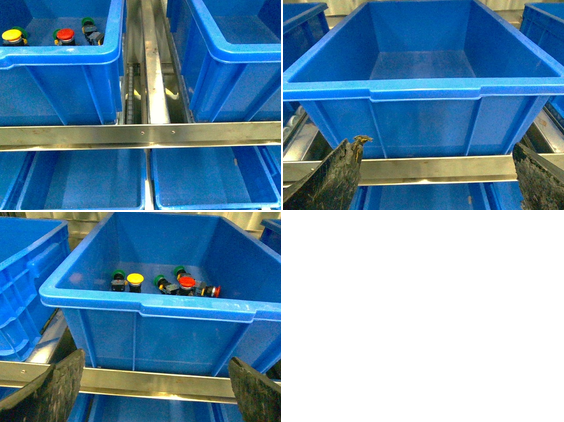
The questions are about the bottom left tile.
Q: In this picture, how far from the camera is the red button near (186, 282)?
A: 16.9 inches.
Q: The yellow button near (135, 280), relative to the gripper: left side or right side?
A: Left.
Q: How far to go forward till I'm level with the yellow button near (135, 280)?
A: 13.4 inches.
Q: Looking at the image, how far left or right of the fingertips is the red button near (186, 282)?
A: Right 4.2 inches.
